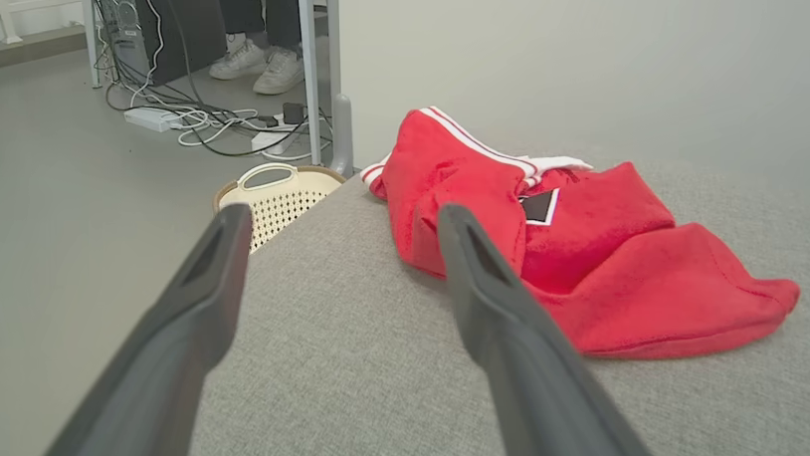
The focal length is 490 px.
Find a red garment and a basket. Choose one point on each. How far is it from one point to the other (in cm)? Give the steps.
Red garment: at (650, 295), depth ≈ 25.3 cm
Basket: at (278, 200), depth ≈ 90.7 cm
Gap across the image ≈ 30.6 cm
Depth gap = 90.7 - 25.3 = 65.4 cm
Straight-line distance = sqrt(gap across the image^2 + depth gap^2) = sqrt(30.6^2 + 65.4^2) = 72.2 cm
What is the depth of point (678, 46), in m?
0.654
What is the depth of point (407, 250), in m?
0.309
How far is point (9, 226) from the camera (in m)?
1.160
